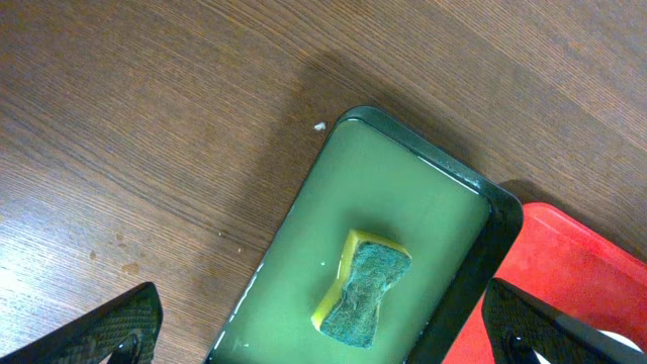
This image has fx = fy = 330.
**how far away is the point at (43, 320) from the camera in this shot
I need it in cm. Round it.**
Approx. 27 centimeters

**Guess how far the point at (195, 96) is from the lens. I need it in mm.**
Approx. 265 millimeters

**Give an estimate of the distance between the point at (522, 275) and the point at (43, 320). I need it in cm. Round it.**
Approx. 44 centimeters

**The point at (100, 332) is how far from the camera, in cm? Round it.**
Approx. 7 centimeters

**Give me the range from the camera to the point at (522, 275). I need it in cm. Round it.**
Approx. 34 centimeters

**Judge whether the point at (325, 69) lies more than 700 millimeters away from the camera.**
No

